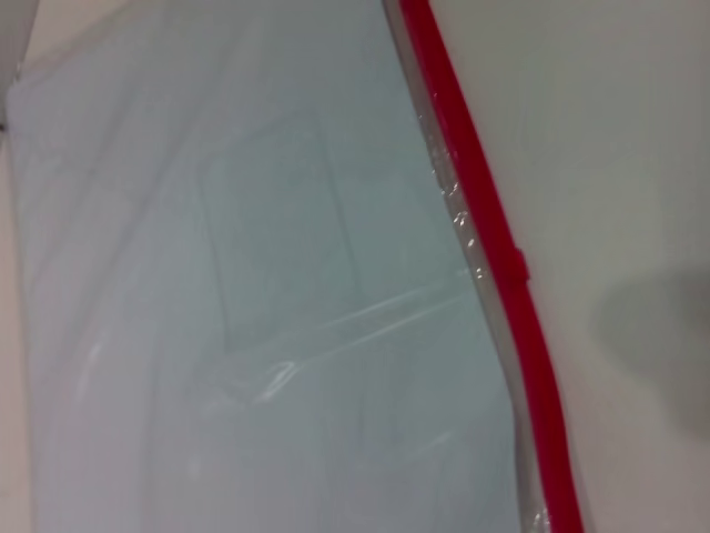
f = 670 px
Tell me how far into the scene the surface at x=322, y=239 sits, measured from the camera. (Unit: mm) 261 millimetres
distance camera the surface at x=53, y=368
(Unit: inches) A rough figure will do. 12 inches
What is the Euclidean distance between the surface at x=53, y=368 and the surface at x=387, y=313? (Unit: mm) 166 millimetres
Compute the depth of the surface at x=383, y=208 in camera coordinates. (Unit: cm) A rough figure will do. 25 centimetres
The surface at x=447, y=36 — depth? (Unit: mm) 261 millimetres
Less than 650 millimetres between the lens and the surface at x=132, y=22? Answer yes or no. yes
